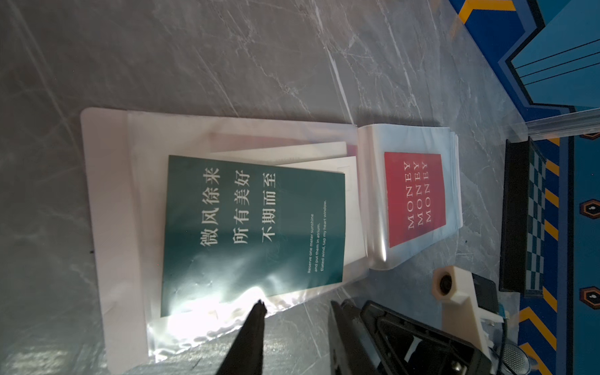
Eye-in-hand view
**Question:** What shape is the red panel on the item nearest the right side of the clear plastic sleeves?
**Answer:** The red panel is roughly rectangular.

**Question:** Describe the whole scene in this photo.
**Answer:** A clear plastic sleeve holding a dark green card with white Chinese writing lies on a grey marbled surface, next to another clear-wrapped item with a red panel reading MONEY three times. Dark gripper fingers reach in from the bottom edge, near a white and black device. On the right is a blue area patterned with yellow and dark shapes.

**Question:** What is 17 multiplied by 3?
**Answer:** Fifty-one

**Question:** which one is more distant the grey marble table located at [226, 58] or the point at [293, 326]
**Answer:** point at [293, 326]

